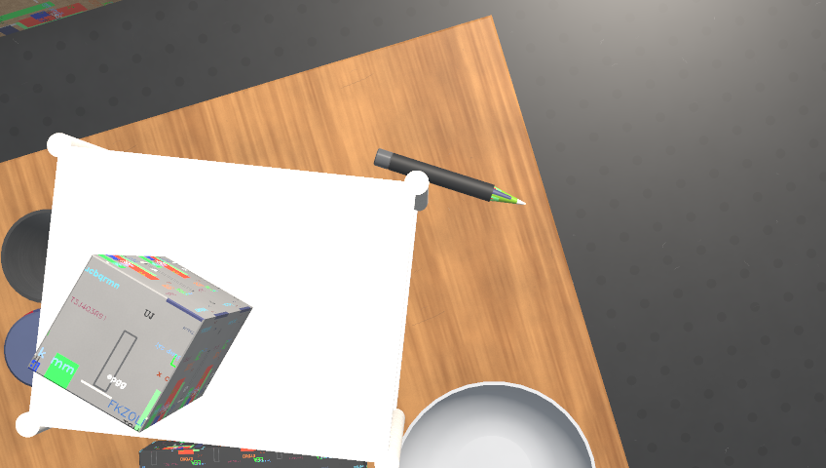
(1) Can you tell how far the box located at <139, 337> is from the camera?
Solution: 28.5 in
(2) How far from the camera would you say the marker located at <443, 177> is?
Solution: 46.9 in
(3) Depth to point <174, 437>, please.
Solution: 36.5 in
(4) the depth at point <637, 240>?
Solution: 73.6 in
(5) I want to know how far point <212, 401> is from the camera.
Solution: 36.5 in
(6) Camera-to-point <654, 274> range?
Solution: 73.5 in
